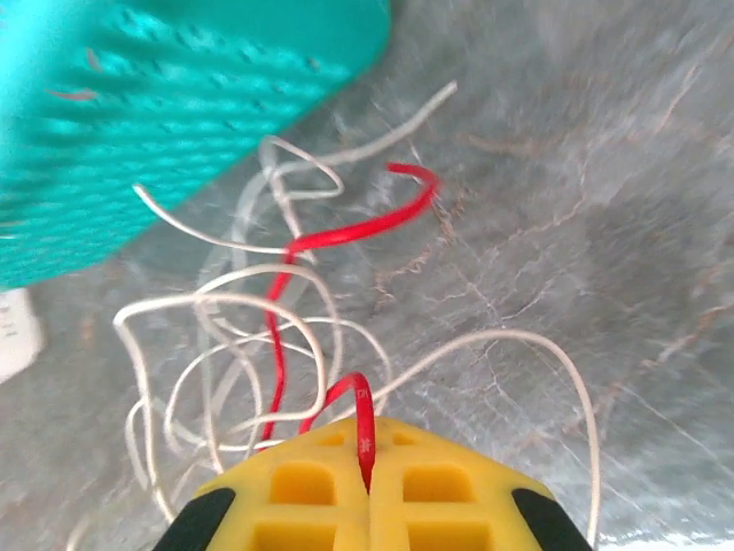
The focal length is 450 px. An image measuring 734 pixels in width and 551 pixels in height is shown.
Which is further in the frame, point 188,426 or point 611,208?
point 188,426

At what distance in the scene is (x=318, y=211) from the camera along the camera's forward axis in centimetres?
16.4

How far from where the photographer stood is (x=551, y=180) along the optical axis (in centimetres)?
12.4

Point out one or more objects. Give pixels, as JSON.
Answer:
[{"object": "white cable", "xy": [516, 335]}, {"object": "red cable", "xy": [276, 333]}]

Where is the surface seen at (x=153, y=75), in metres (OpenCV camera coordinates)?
(-0.042, -0.038, 0.085)

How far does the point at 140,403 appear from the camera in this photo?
224 millimetres

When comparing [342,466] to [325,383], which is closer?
[342,466]

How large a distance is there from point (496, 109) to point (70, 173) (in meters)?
0.115

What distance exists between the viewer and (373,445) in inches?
2.94

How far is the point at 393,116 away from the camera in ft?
0.480

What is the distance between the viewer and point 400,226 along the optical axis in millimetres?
148

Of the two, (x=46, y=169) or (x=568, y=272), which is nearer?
(x=46, y=169)

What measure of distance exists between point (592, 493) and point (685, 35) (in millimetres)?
120

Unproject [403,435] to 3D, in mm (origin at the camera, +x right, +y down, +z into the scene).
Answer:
(6, 30, 82)

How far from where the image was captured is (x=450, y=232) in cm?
13.9

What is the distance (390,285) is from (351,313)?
1.9 cm

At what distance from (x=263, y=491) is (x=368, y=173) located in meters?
0.111

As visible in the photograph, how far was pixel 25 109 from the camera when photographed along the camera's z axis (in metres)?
0.062
